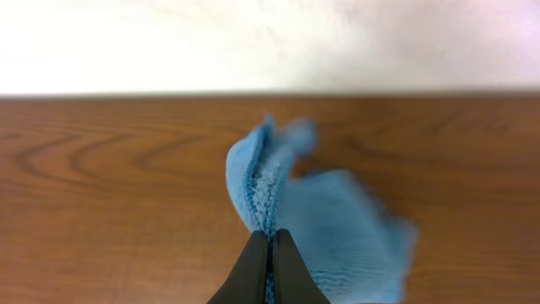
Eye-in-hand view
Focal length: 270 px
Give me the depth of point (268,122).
That's 40.9 cm.
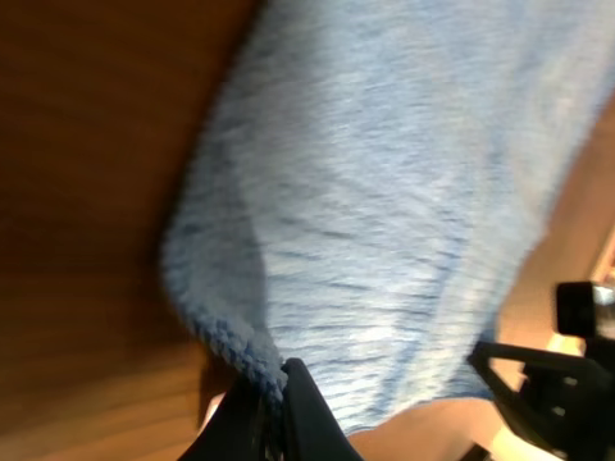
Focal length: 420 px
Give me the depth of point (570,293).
That's 33.2 cm.
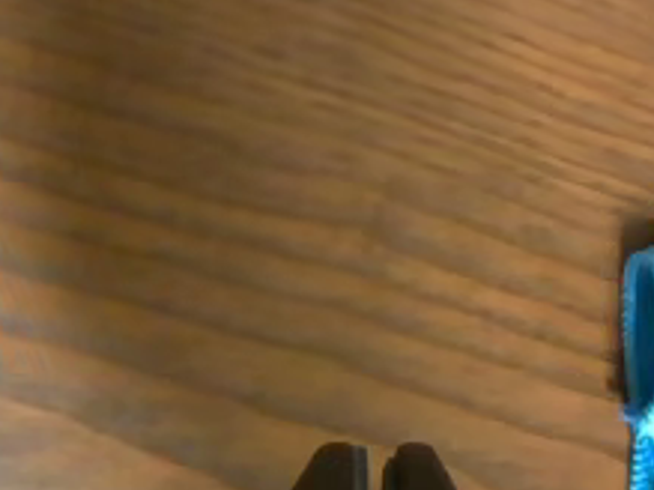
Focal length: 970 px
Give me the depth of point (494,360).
That's 26.5 cm.
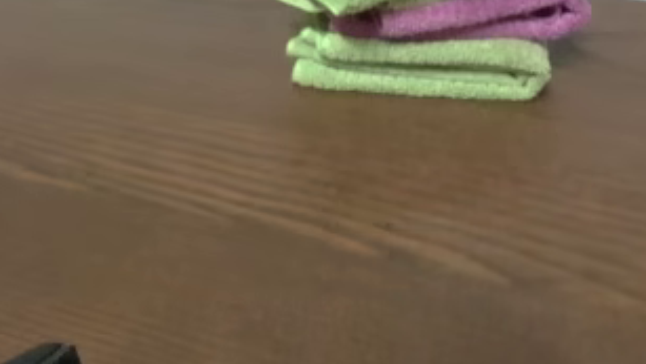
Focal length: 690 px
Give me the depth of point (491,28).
That's 40.2 cm.
